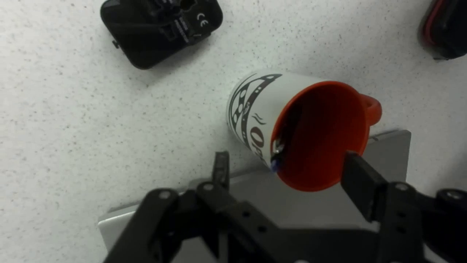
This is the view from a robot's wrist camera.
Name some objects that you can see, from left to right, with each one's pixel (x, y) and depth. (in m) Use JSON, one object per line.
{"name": "black plastic device", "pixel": [148, 32], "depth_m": 0.183}
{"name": "white and red mug", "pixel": [335, 119], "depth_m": 0.218}
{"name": "black plastic device", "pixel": [444, 26], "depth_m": 0.288}

